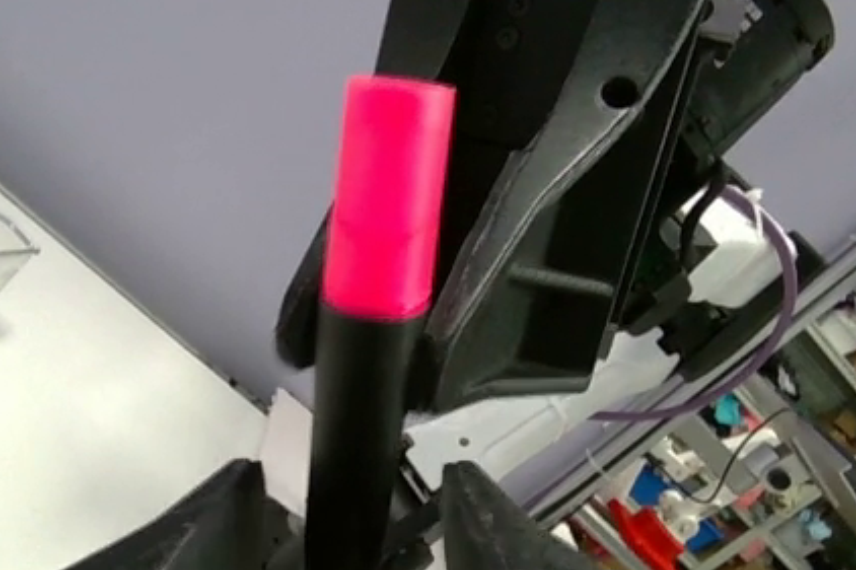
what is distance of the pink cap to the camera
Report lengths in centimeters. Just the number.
10.7
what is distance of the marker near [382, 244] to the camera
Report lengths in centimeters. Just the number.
11.2
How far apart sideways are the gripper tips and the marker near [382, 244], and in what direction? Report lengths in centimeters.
right: 0.6
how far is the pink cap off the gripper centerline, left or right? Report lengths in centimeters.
right: 0.8
